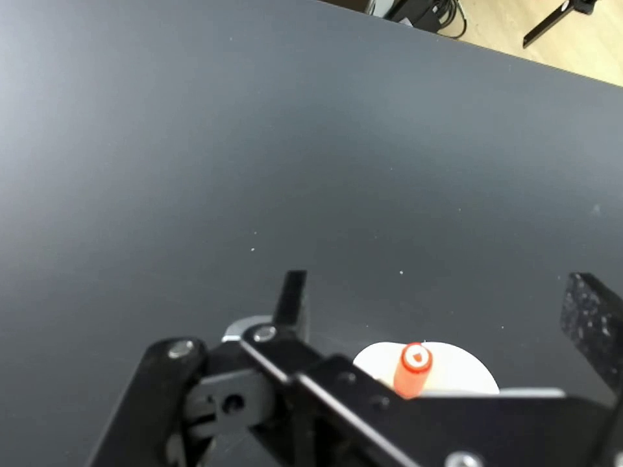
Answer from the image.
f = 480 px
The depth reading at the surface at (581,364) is 398 mm.
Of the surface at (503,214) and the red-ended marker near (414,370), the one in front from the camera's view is the red-ended marker near (414,370).
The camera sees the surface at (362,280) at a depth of 381 mm.
